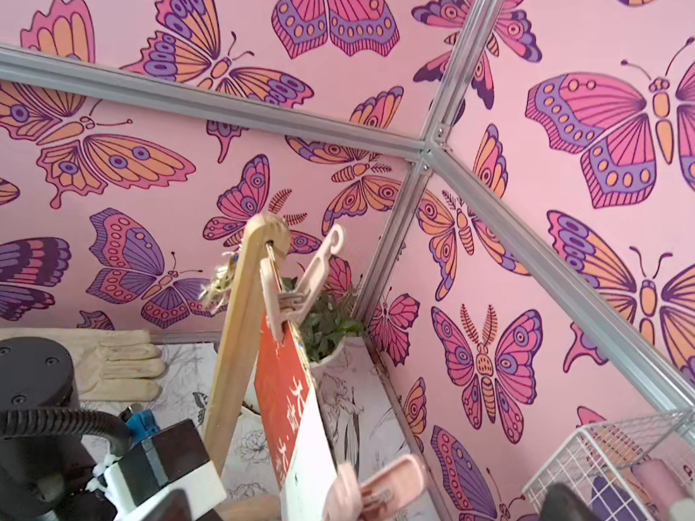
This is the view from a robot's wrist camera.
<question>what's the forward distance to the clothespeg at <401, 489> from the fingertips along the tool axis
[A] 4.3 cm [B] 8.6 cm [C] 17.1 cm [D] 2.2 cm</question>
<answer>[A]</answer>
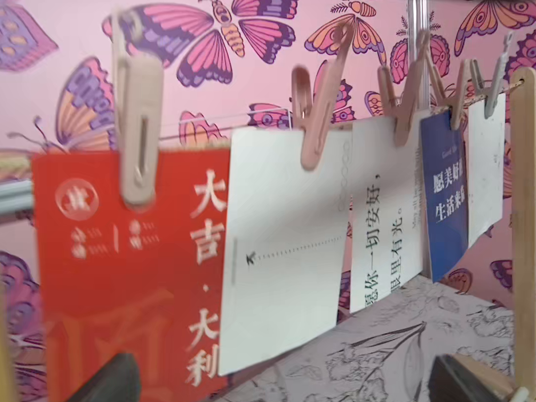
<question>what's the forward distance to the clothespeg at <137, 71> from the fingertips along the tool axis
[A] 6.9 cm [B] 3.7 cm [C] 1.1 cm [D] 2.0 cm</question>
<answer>[A]</answer>
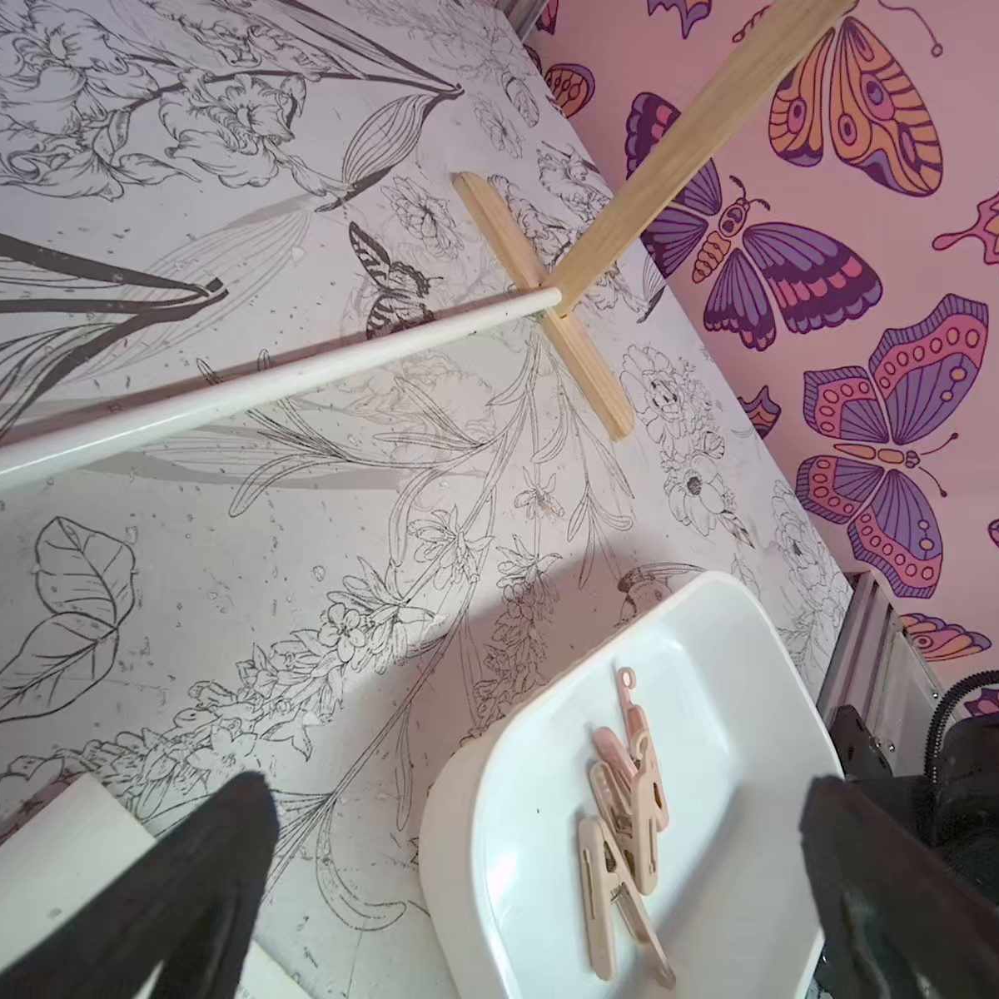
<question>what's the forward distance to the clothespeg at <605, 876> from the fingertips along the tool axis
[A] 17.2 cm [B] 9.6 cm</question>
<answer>[B]</answer>
